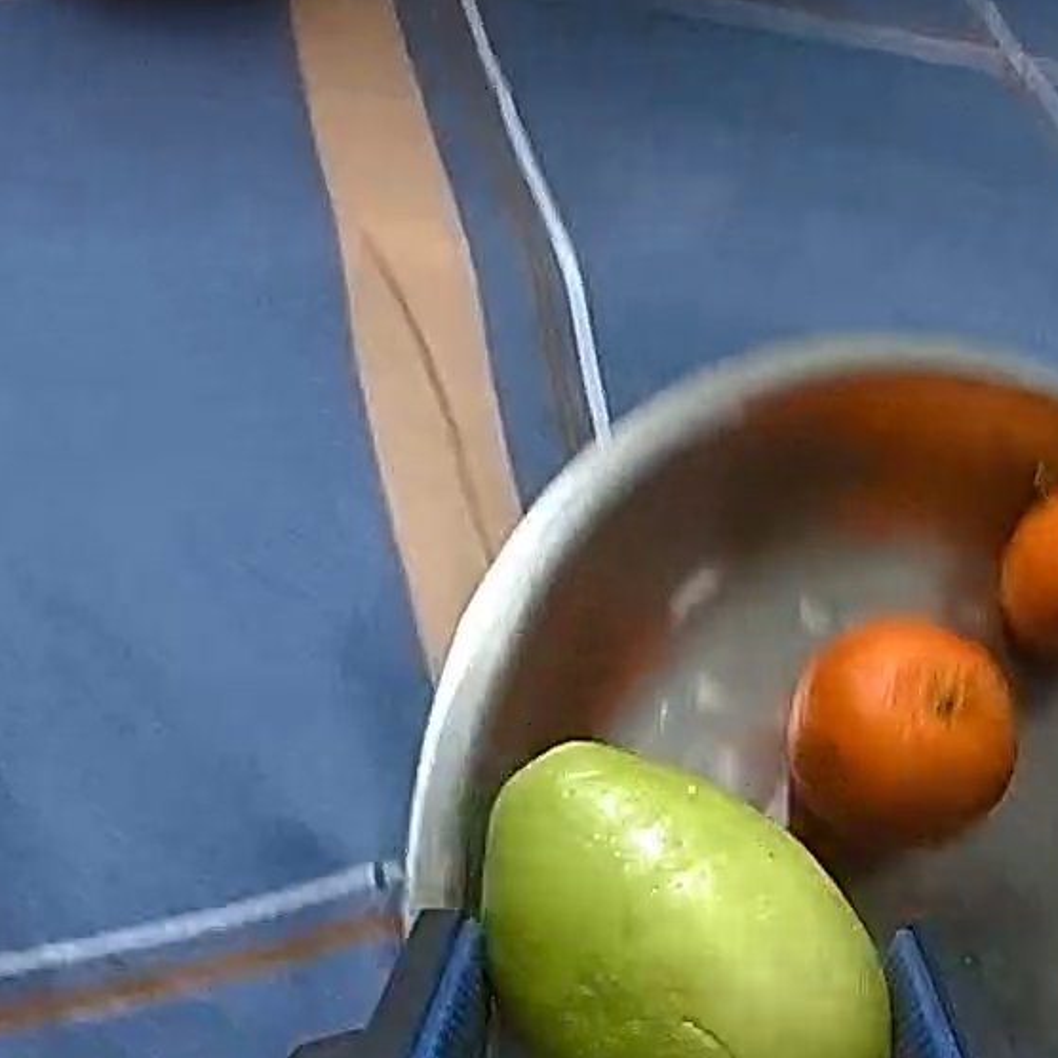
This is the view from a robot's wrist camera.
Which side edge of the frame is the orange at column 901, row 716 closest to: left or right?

Right

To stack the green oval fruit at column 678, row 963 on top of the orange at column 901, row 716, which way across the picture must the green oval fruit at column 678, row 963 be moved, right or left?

Right

